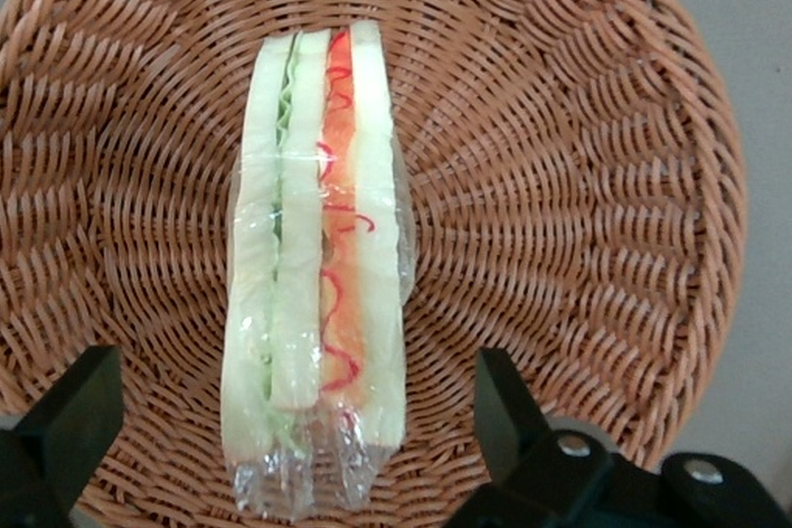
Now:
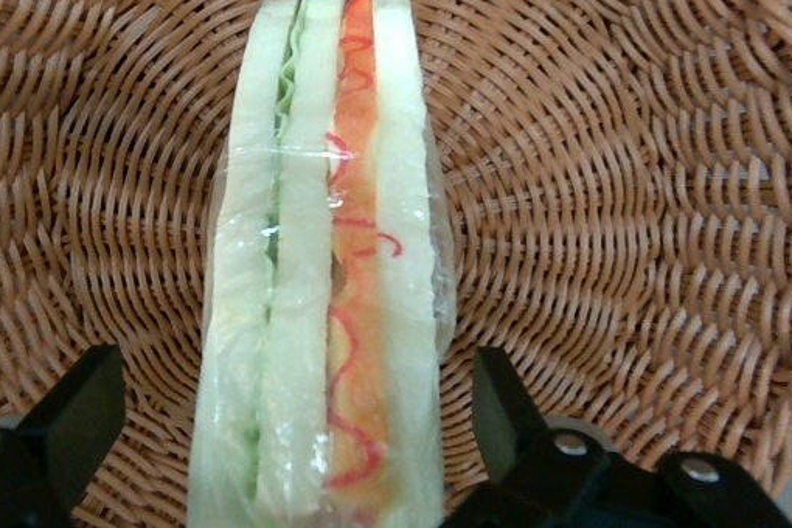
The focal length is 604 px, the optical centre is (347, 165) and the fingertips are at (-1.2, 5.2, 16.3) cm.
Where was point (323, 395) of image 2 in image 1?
[318, 328]
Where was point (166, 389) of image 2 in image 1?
[185, 363]
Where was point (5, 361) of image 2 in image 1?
[53, 338]
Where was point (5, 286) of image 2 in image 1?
[52, 276]
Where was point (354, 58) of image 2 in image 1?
[337, 84]
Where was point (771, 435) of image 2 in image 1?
[674, 378]
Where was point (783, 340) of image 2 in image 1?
[683, 303]
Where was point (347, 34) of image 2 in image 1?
[331, 66]
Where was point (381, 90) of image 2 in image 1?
[358, 109]
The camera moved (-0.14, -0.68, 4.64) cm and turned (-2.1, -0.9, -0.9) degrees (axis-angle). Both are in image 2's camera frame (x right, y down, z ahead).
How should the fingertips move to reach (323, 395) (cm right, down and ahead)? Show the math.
Match in image 1: (318, 328)
Lens distortion: small
Corrected for the turn = (318, 328) rotated by (2.1, 0.9, 0.9) degrees = (325, 304)
Shift in y = 304 - 395 = -91 px
Pixels from centre = 304 - 165 = 139 px
Depth = (focal length × move down - pixels from centre × move ahead) / shift = (604 × (-0.68) - 139 × 4.64) / (-91) = (-410.72 - 644.96) / (-91) = -1055.68 / (-91) = 11.6 cm
Right of the camera = (x - centre x) × depth / focal length = (323 - 347) × 11.6 / 604 = -0.5 cm
Down from the camera = (y - centre y) × depth / focal length = (395 - 165) × 11.6 / 604 = 4.4 cm
From the fingertips = (right, down, depth) - fingertips = (-0.5, 4.4, 11.6) - (-1.2, 5.2, 16.3) = (0.7, -0.8, -4.7) cm
Would closing now pinch that exact spot? maybe
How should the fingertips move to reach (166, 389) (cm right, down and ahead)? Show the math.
Match in image 1: (185, 363)
Lens distortion: small
Corrected for the turn = (185, 363) rotated by (2.1, 0.9, 0.9) degrees = (194, 336)
Shift in y = 336 - 389 = -53 px
Pixels from centre = 336 - 165 = 171 px
Depth = (focal length × move down - pixels from centre × move ahead) / shift = (604 × (-0.68) - 171 × 4.64) / (-53) = (-410.72 - 793.44) / (-53) = -1204.16 / (-53) = 22.7 cm
Right of the camera = (x - centre x) × depth / focal length = (166 - 347) × 22.7 / 604 = -6.8 cm
Down from the camera = (y - centre y) × depth / focal length = (389 - 165) × 22.7 / 604 = 8.4 cm
From the fingertips = (right, down, depth) - fingertips = (-6.8, 8.4, 22.7) - (-1.2, 5.2, 16.3) = (-5.6, 3.2, 6.4) cm
Would closing now pinch that exact spot? no
